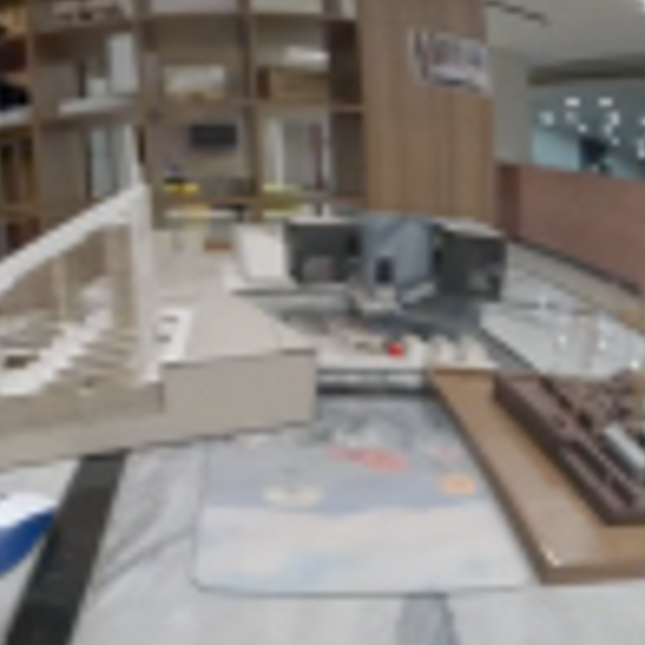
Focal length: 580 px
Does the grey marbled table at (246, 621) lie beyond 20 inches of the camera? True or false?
false
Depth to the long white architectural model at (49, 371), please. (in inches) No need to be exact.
Somewhere near 20 inches.
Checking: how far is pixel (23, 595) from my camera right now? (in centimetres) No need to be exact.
I'd estimate 32 centimetres.
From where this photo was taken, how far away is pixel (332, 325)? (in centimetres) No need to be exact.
Close to 92 centimetres.
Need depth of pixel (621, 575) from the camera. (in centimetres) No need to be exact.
Close to 40 centimetres.
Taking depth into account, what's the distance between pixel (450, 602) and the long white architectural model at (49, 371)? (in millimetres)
That's roughly 413 millimetres.
